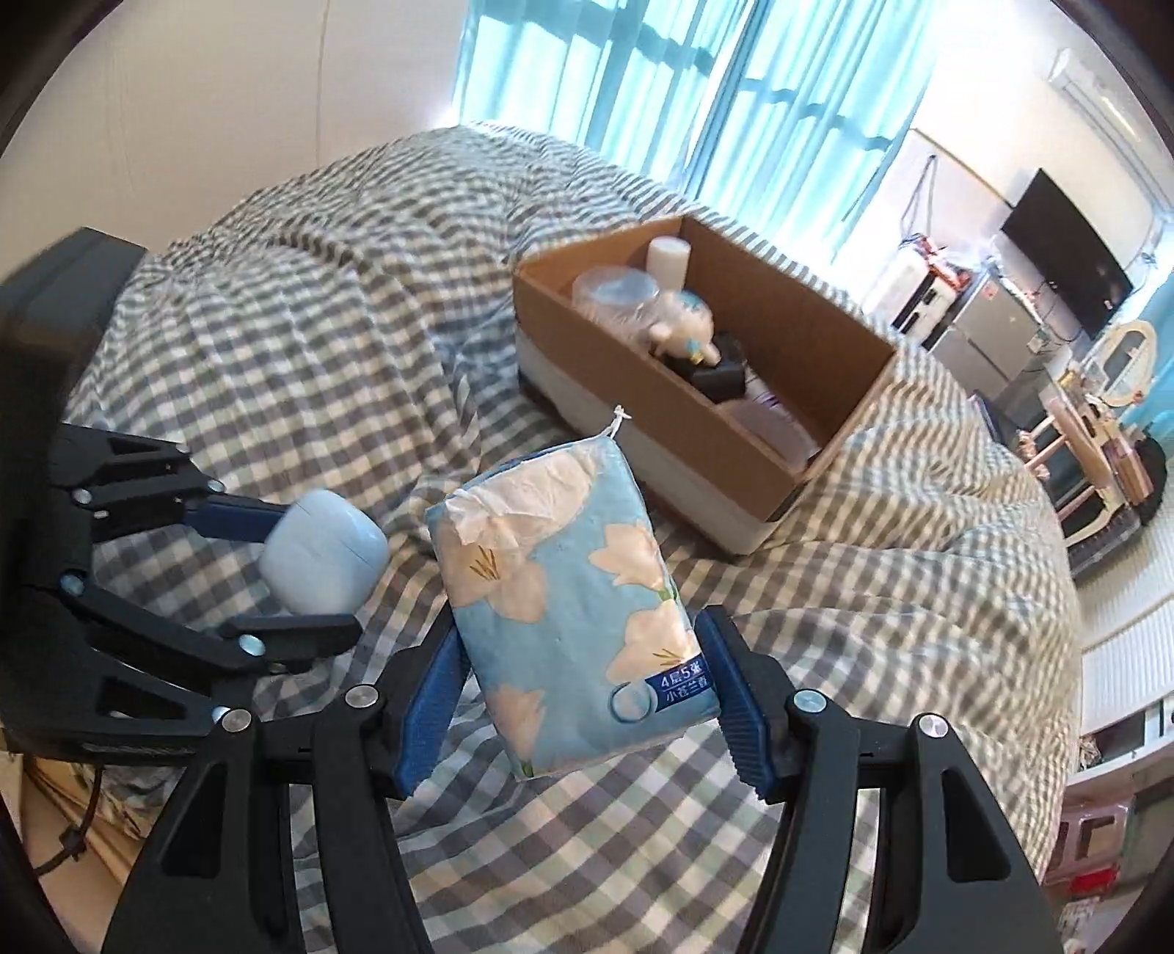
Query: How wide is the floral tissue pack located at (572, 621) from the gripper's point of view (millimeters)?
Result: 49
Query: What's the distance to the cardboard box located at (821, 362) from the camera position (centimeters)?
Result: 33.0
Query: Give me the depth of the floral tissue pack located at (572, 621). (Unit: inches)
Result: 3.7
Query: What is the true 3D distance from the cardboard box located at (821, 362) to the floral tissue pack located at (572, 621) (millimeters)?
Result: 337
